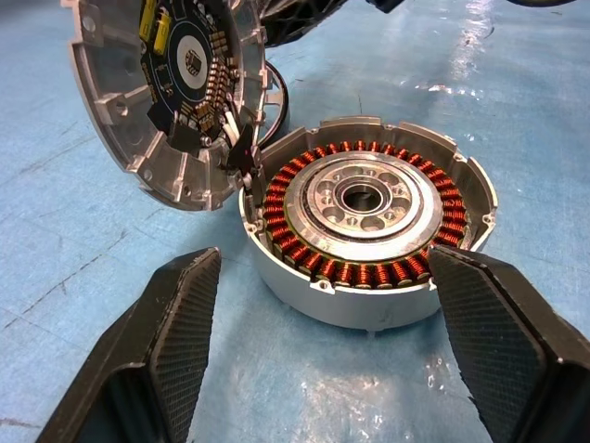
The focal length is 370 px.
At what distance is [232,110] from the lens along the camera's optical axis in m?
0.14

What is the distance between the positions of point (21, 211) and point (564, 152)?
287 mm

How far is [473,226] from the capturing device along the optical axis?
5.37 inches

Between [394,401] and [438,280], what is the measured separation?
0.04 meters

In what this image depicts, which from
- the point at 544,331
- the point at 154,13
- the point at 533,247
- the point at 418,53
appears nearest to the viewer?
the point at 544,331

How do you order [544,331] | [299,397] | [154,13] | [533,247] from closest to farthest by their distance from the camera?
[544,331], [154,13], [299,397], [533,247]

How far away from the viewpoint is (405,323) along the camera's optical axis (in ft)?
0.40

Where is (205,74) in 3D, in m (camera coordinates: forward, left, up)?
(0.122, 0.030, 0.049)

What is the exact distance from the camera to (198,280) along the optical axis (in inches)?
3.33

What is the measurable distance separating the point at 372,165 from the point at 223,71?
0.07 m

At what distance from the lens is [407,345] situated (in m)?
0.13

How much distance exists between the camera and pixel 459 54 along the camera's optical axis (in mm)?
278

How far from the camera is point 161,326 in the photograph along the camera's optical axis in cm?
6.5

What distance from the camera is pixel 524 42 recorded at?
0.943 ft

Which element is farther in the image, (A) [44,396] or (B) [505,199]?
(B) [505,199]

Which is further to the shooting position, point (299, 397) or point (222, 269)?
point (222, 269)

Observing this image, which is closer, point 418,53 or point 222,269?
point 222,269

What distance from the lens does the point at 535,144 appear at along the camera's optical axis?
0.661ft

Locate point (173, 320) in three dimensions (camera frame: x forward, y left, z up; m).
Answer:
(0.067, 0.022, -0.018)

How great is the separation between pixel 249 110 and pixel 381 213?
0.213ft

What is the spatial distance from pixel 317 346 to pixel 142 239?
0.310 ft

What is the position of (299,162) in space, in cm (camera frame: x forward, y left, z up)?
(16.1, -0.2, 2.6)

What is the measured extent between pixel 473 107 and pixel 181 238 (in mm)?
193
